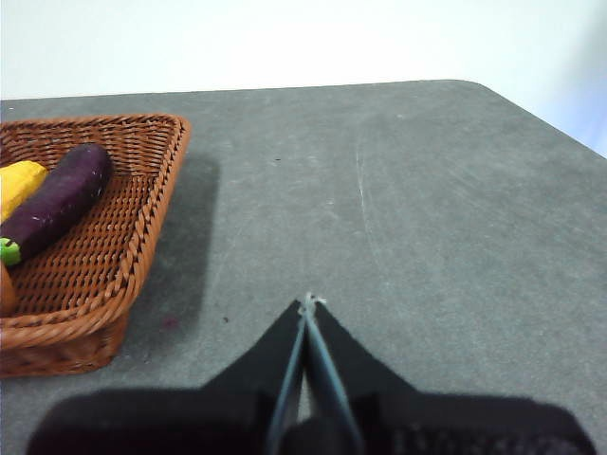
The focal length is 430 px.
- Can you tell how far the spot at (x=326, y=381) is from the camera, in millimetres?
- I'd say 91 millimetres.
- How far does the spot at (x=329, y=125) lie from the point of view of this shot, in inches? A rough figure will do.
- Roughly 23 inches from the viewpoint.
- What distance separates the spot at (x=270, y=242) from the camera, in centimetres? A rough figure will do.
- 36 centimetres or so.
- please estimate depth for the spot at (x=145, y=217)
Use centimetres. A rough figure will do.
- Roughly 27 centimetres from the viewpoint.
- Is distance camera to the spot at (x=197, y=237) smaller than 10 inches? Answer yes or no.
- no
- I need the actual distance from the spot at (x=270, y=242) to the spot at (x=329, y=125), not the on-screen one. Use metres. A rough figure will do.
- About 0.27 metres, straight-line.
